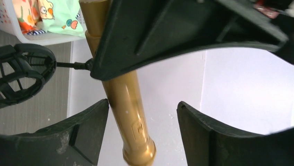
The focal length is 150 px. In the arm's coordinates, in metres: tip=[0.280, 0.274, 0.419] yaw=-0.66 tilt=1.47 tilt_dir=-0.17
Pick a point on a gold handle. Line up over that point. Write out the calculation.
Gold handle: pixel (127, 114)
Where the gripper would land: (141, 103)
Error right in the image ≈ -0.009 m
Error up in the image ≈ -0.008 m
Image right, in the arm's axes = (cos(yaw), sin(yaw)) = (cos(-0.66), sin(-0.66)) = (0.790, -0.613)
Image up, in the arm's axes = (-sin(yaw), cos(yaw)) = (0.613, 0.790)
Move = error right × image right + error up × image up = -0.009 × (0.790, -0.613) + (-0.008) × (0.613, 0.790) = (-0.012, -0.001) m
New position = tip + move = (0.280, 0.274) + (-0.012, -0.001) = (0.268, 0.273) m
Distance to move = √((-0.012)² + (-0.001)²) = 0.012 m
Lined up to begin with (within 0.02 m)? 0.012 < 0.02, so yes
